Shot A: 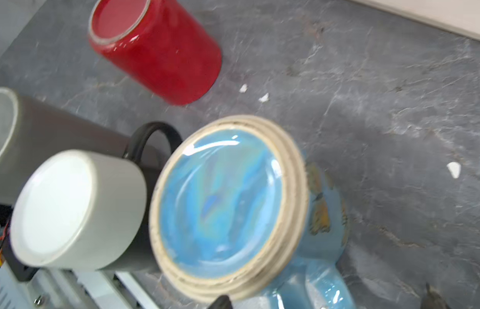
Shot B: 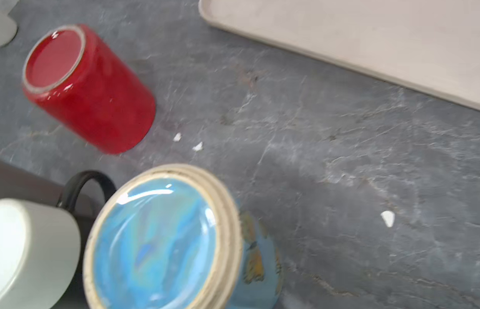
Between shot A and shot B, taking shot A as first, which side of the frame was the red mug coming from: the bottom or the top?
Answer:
the top
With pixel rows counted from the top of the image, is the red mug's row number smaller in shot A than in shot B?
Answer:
yes
